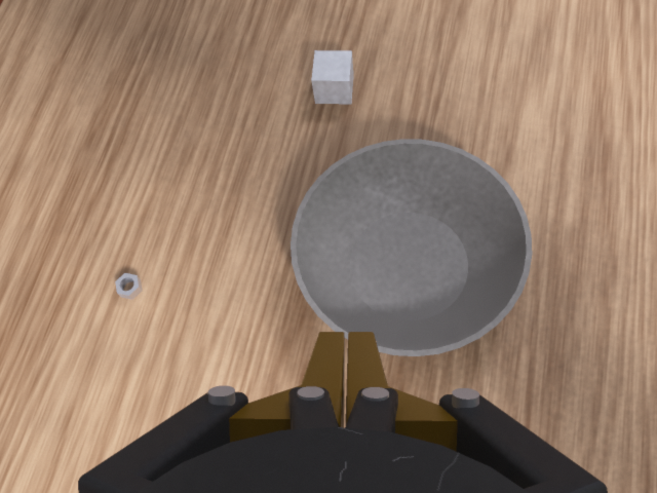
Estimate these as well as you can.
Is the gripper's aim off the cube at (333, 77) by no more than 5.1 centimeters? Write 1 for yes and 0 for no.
0
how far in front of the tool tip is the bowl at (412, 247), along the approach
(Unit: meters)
0.247 meters forward.
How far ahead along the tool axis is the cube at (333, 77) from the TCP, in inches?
Something like 11.8 inches.
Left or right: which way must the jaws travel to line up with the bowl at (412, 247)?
Pretty sure it's right.
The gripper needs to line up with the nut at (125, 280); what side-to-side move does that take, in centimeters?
Something like 13.1 centimeters to the left.
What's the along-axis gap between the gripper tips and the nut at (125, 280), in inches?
9.6 inches ahead.
